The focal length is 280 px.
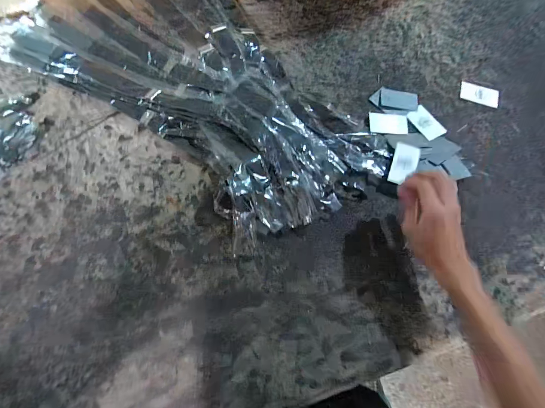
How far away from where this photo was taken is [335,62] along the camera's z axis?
21.80 inches

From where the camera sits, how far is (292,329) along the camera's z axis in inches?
16.21

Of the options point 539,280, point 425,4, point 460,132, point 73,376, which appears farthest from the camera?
point 425,4

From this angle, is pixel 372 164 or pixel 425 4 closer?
pixel 372 164

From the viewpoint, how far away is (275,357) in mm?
401

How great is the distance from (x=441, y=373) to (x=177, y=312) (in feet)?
3.948

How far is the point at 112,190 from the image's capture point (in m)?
0.471

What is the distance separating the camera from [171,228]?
0.454 meters

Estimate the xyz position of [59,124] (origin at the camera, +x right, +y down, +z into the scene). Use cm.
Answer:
(-38.7, -14.4, 50.7)

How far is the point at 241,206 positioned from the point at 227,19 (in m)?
0.392

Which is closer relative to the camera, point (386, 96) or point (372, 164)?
point (372, 164)

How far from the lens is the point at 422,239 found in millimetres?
373

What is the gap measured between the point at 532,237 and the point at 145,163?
655 millimetres

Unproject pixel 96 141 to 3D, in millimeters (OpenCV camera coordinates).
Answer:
(-313, -112, 497)

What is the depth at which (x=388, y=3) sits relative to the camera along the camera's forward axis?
0.597 m

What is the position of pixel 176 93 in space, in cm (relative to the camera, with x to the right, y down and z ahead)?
(-17.0, -19.6, 49.5)

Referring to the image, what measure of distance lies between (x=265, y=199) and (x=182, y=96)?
24.1 cm

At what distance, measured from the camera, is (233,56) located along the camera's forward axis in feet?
1.635

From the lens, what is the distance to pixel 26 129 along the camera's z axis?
49.5 centimetres

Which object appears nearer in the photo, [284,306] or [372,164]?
[284,306]

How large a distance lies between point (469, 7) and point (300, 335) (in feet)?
2.442

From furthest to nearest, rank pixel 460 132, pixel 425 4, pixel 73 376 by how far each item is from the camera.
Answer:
pixel 425 4
pixel 460 132
pixel 73 376

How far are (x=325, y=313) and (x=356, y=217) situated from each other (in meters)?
0.160
